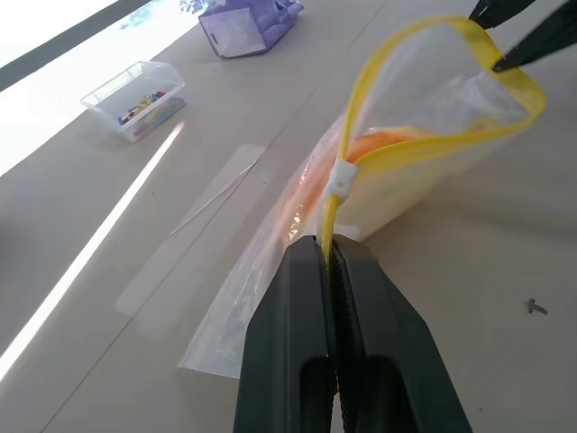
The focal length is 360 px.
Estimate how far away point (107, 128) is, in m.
0.480
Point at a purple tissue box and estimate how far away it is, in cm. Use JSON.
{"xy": [241, 27], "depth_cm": 45.8}
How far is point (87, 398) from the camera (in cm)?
21.1
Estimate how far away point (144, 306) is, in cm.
24.4
